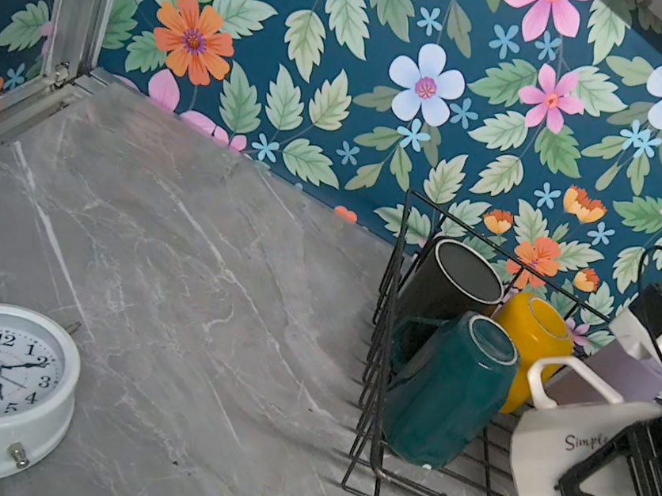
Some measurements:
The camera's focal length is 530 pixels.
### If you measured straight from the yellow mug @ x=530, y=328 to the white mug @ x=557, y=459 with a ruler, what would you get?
5.5 in

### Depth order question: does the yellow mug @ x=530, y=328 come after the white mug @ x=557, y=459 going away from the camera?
yes

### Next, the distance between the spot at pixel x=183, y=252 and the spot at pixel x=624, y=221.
21.1 in

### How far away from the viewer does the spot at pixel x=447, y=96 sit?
24.6 in

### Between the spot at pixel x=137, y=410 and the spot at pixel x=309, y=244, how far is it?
10.6 in

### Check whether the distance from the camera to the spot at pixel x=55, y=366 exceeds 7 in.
yes

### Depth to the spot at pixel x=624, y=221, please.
25.6 in

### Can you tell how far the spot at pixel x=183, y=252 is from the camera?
20.4 in

